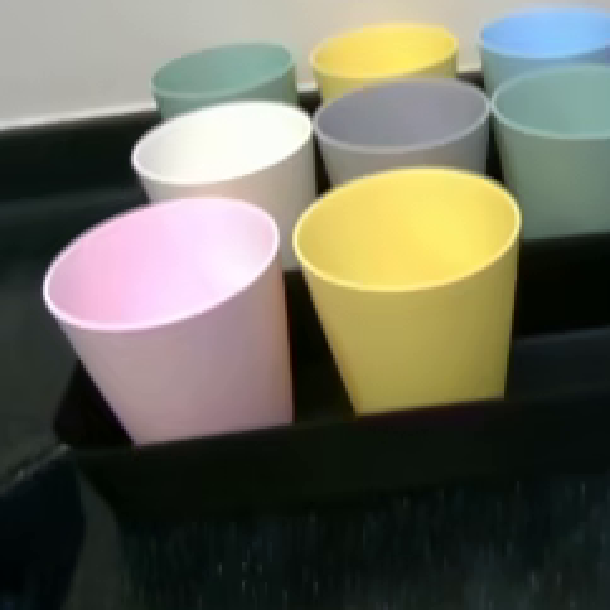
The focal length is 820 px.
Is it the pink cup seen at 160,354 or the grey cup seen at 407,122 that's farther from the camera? The grey cup
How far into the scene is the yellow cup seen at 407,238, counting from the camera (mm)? About 301 millimetres
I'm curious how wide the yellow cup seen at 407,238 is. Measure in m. About 0.063 metres
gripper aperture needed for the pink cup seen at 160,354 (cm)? About 6.6 centimetres
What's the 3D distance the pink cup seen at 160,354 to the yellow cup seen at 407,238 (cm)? About 10.1 centimetres
